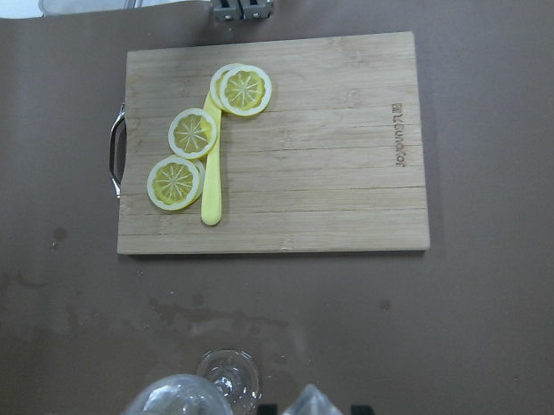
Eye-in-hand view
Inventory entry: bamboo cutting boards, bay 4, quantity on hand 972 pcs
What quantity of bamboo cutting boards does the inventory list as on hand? The inventory lists 972 pcs on hand.
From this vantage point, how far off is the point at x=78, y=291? 0.461 m
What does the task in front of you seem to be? Preparing a drink with lemon slices
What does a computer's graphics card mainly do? It renders the images that are shown on the display.
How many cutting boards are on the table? There is one cutting board.
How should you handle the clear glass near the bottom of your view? Grip it gently and keep it upright
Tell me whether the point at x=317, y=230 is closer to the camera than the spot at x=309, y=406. No
